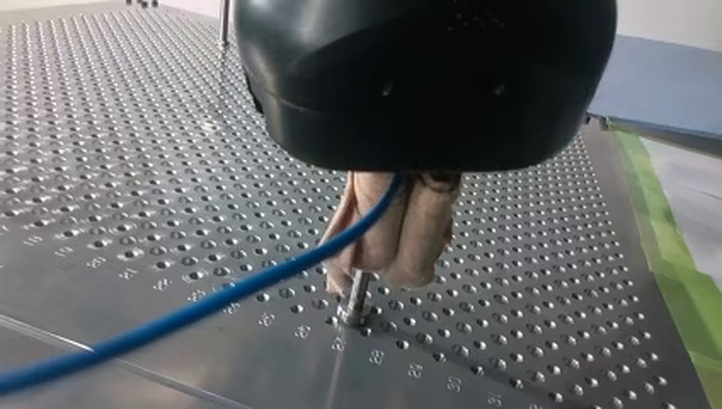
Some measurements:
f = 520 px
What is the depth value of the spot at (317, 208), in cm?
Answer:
38.2 cm
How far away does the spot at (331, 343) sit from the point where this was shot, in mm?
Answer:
261 mm
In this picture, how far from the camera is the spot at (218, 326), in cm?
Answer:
25.7 cm
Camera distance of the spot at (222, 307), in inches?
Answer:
10.2 in
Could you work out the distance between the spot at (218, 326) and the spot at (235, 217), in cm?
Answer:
11.1 cm
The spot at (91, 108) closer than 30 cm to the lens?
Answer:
No
